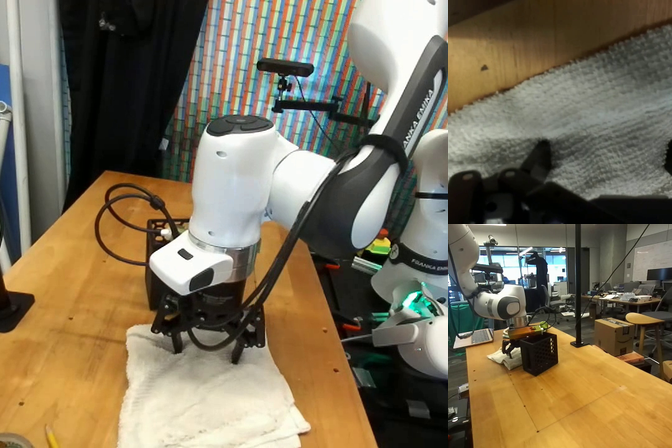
The estimated depth of pixel (475, 74) from the camera is 14.5 centimeters.
In this image, the depth of the cloth at (581, 102) is roughly 14.2 centimeters.
The actual distance between pixel (515, 50) and the cloth at (581, 102) is close to 5.2 centimeters.
In camera coordinates, pixel (497, 62) has a depth of 14.2 centimeters.
Pixel (666, 13) lies at roughly 13.2 centimeters from the camera.
Pixel (644, 88) and pixel (641, 109) sit about 1.3 centimeters from each other.
Pixel (501, 131) and pixel (475, 74) sit about 4.0 centimeters from each other.
